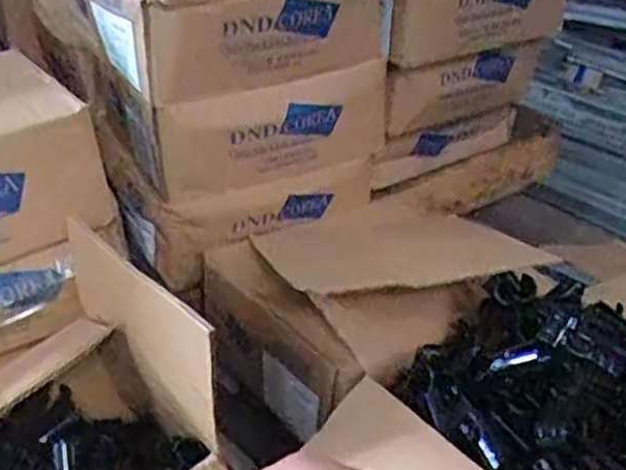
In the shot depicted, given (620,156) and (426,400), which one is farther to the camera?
(620,156)

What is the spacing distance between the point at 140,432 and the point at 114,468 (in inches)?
3.07

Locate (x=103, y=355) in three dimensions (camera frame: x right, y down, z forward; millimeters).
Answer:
(-254, 146, 965)

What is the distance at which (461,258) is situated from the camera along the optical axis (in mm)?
1125

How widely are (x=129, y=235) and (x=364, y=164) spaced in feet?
1.132

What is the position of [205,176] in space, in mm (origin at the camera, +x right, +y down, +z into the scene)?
(-134, -74, 978)

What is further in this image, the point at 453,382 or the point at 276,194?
the point at 276,194

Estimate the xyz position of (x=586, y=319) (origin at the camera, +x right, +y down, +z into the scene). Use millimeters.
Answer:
(263, 81, 732)

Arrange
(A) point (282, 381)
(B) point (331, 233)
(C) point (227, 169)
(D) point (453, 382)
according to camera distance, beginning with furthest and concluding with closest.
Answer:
(B) point (331, 233), (C) point (227, 169), (A) point (282, 381), (D) point (453, 382)

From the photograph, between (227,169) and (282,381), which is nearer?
(282,381)

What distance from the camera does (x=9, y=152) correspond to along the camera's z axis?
810mm

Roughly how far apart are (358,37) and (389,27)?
0.078 meters

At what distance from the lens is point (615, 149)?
1.787 meters

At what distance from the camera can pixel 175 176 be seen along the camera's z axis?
3.153 ft

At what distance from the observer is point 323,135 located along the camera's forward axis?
1.011 meters

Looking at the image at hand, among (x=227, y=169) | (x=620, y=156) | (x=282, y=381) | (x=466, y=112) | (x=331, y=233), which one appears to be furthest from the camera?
(x=620, y=156)

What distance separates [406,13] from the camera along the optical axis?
1083 mm

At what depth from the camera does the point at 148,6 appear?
0.828 m

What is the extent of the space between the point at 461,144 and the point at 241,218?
48.6cm

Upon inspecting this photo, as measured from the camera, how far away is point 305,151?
1020 mm

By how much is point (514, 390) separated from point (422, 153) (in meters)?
0.670

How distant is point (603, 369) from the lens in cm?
68.6

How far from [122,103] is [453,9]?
505 mm
